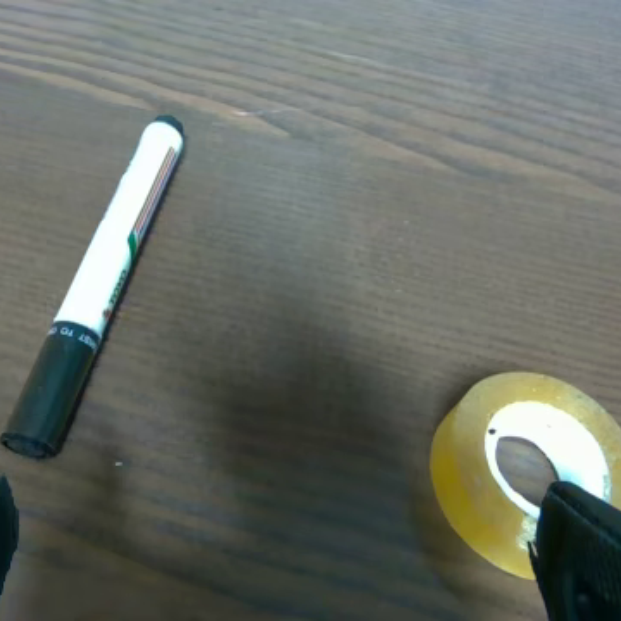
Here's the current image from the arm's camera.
<question>Estimate the marker's real width, not how big it looks in the image.</question>
<answer>1.5 cm.</answer>
<question>What's the depth of the marker in this frame?
[a] 25.4 cm
[b] 16.0 cm</question>
<answer>b</answer>
